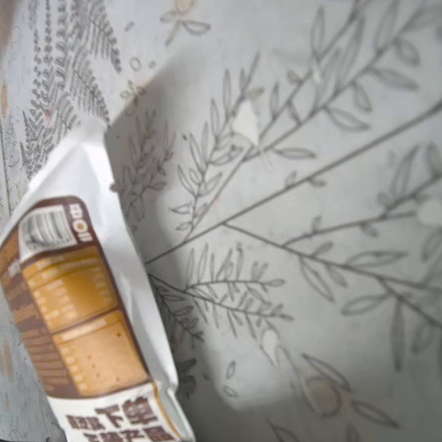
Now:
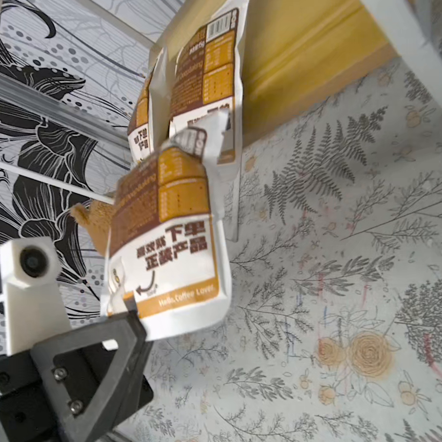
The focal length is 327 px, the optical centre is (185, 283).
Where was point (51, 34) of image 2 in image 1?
out of view
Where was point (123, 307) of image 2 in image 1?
moved
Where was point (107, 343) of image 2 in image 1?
moved
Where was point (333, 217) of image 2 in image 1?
hidden
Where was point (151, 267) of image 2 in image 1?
moved
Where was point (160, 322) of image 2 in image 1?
moved
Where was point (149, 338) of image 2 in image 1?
moved
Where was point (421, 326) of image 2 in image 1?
out of view
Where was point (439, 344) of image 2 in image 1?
out of view
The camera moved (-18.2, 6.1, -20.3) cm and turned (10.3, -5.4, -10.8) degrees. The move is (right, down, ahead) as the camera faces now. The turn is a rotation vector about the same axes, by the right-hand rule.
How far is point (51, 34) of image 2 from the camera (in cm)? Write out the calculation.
Match in image 1: out of view, so can't triangulate
Depth by eye ≈ 64.6 cm
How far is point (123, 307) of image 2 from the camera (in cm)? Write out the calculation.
Match in image 1: it moved, so can't triangulate
Depth by eye ≈ 18.5 cm
